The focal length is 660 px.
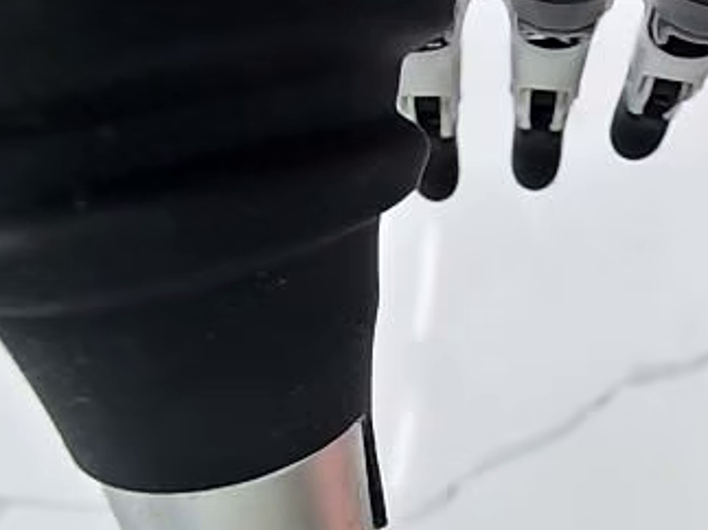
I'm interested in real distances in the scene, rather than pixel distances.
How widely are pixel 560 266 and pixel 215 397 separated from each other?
57.0 centimetres

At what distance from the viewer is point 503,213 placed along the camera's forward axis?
63.0cm

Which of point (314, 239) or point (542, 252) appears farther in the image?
point (542, 252)

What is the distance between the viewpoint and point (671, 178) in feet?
1.922

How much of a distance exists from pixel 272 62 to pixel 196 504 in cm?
4.2

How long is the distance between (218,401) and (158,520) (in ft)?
0.054

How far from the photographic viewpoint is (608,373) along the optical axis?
21.64 inches

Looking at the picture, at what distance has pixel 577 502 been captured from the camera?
52.4cm

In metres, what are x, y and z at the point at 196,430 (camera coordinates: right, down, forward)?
(-0.014, 0.015, 0.064)

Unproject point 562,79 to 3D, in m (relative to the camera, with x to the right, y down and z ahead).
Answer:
(0.046, -0.041, 0.147)

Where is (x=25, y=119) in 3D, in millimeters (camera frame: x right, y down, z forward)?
(-23, -10, 54)

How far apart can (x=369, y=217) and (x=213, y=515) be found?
0.033 meters

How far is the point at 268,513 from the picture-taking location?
0.068 meters

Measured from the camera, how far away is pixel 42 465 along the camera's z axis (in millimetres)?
715

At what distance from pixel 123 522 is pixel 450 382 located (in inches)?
21.21

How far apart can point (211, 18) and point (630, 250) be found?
0.587m

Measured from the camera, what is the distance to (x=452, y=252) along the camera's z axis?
635mm

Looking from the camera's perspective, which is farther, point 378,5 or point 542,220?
point 542,220

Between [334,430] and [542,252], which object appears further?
[542,252]

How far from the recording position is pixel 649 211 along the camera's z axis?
0.583m

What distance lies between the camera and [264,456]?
0.216 ft
